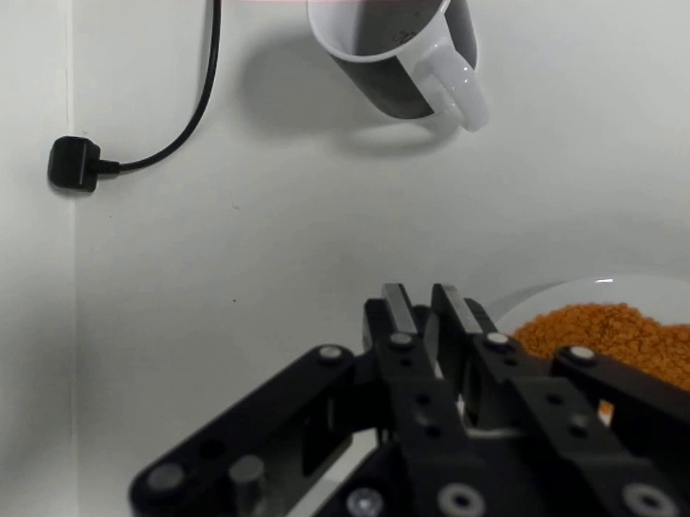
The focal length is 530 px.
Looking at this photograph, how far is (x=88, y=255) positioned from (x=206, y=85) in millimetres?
205

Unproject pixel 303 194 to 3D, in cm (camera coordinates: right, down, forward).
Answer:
(-3.3, -5.1, 41.0)

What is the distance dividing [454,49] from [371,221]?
137mm

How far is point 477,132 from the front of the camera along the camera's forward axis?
14.25 inches

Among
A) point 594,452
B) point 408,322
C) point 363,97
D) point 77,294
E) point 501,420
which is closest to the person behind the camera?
point 594,452

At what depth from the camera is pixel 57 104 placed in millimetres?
521

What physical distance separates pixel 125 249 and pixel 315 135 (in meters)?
0.216

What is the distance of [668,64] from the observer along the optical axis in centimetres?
32.2

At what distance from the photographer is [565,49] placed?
346 millimetres

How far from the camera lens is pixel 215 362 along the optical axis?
0.426 meters

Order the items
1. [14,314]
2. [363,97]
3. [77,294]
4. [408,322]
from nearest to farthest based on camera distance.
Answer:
[408,322] < [363,97] < [14,314] < [77,294]

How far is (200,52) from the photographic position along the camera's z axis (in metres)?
0.471

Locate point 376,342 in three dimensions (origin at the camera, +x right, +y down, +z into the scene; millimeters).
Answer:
(8, 21, 130)

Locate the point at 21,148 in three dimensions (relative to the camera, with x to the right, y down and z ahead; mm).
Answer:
(-304, -103, 480)

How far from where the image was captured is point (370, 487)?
0.086 meters

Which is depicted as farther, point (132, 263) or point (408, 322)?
point (132, 263)

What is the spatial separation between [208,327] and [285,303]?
0.077 metres

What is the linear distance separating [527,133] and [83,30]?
46.9 cm

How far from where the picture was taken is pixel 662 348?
0.294 metres

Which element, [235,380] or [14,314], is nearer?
[235,380]

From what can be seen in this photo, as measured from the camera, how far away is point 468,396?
132 mm

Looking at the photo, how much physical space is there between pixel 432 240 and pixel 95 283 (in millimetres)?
331

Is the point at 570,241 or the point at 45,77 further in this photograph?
the point at 45,77
